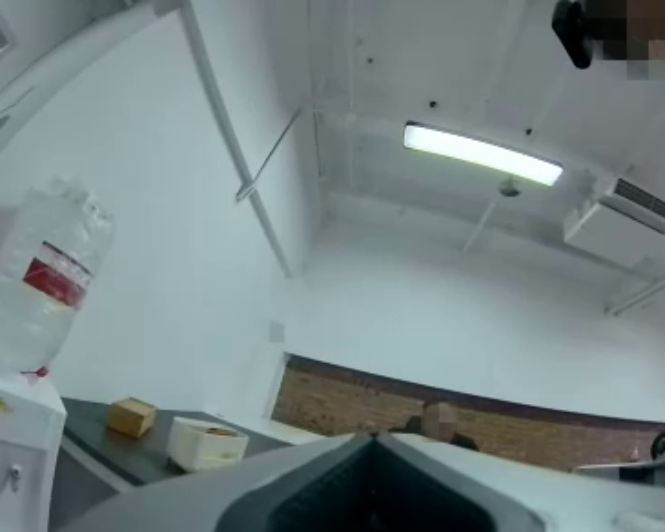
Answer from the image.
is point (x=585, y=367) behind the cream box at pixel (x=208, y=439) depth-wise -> Yes
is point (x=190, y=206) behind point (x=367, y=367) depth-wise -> No
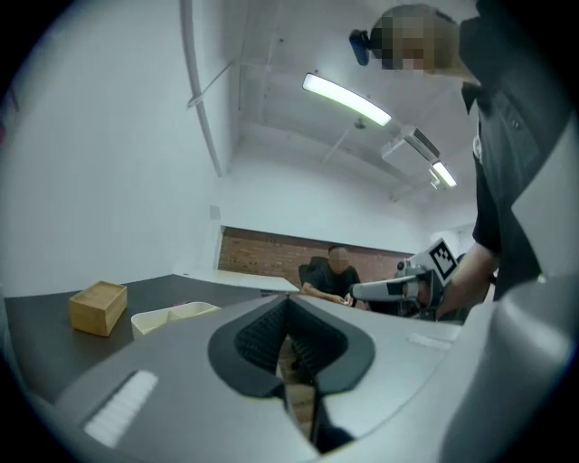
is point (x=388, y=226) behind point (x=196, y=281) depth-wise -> Yes
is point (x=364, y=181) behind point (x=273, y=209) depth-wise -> Yes
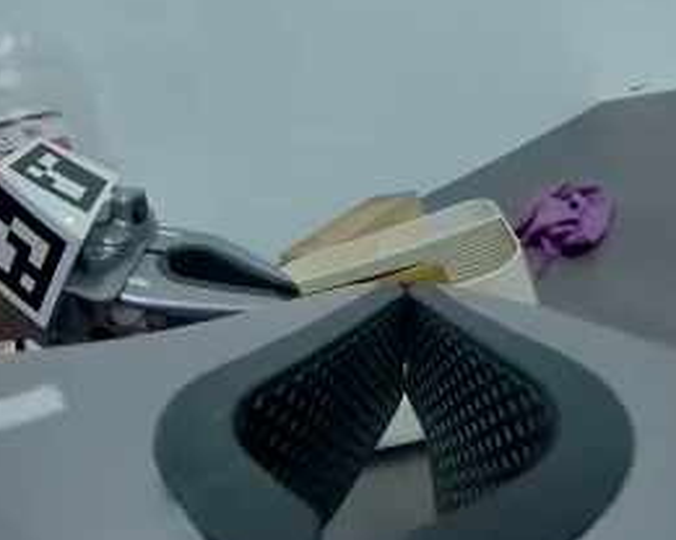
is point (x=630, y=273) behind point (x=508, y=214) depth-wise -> No
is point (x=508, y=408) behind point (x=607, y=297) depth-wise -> No
